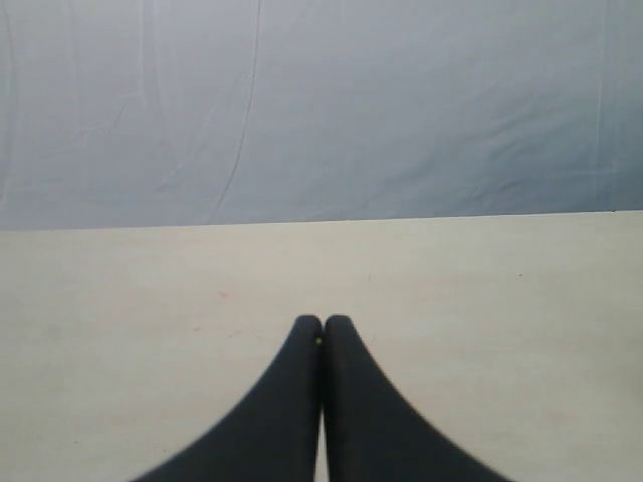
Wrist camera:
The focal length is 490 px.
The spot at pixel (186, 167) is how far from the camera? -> 0.779 m
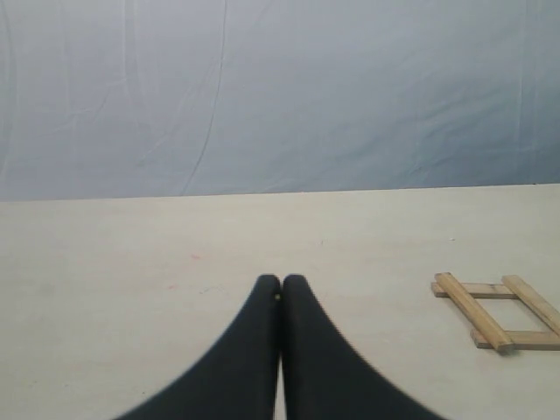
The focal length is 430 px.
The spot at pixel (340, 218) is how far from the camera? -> 0.637 m
